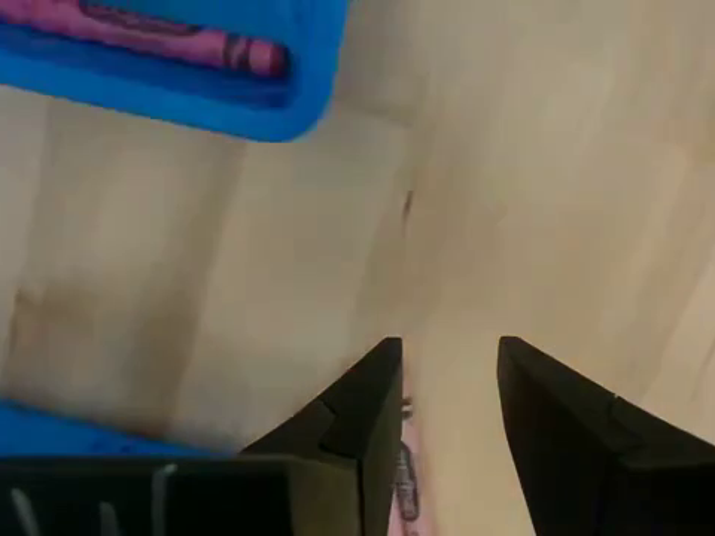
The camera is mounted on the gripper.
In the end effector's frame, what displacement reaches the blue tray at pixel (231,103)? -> 3.8 centimetres left / 5.4 centimetres up / 1.7 centimetres back
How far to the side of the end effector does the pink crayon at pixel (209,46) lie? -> 5.9 centimetres left
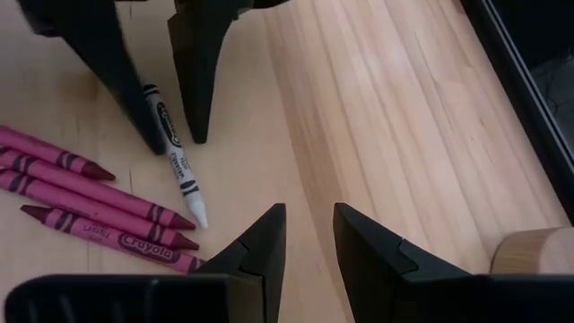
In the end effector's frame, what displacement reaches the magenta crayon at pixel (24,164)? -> 12.7 centimetres left / 0.9 centimetres up / 2.4 centimetres forward
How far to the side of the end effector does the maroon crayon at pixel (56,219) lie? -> 11.1 centimetres left
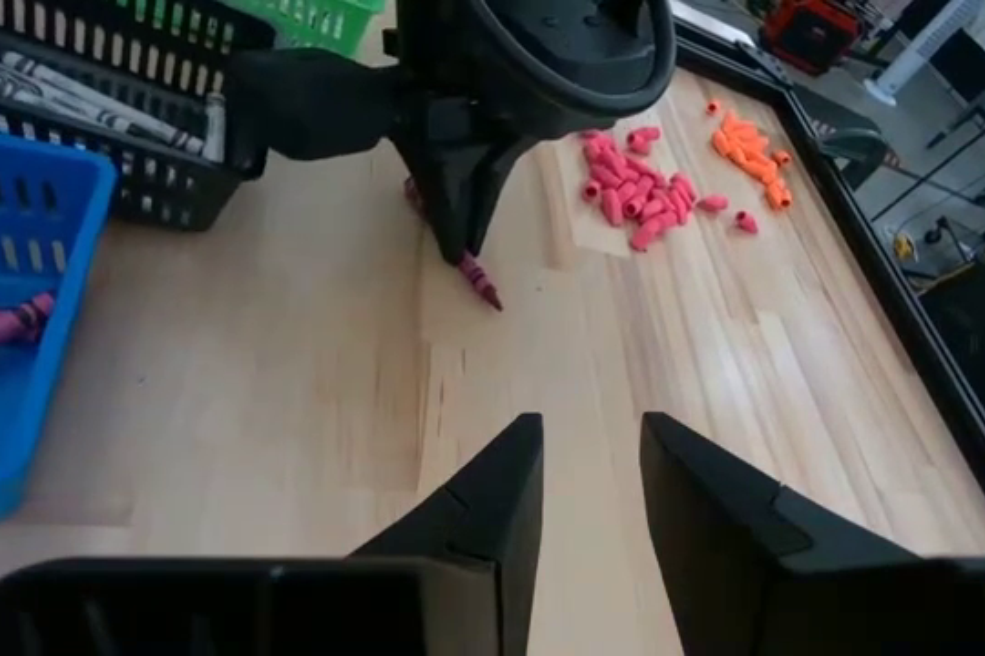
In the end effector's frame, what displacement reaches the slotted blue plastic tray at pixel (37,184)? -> 17.5 centimetres left / 3.3 centimetres up / 9.9 centimetres forward
